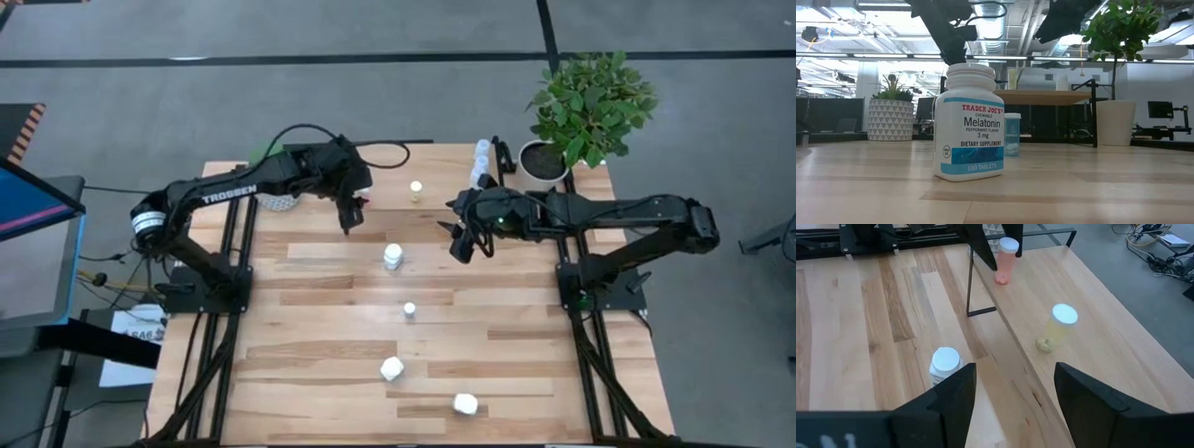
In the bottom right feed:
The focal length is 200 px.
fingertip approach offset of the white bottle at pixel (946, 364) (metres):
0.163
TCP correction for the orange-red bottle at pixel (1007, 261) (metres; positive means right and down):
[-0.001, -0.057]
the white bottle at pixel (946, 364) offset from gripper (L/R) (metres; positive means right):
-0.088
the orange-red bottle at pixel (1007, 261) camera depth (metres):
0.276
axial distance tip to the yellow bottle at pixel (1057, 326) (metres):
0.108
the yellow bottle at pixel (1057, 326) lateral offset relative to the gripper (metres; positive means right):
+0.050
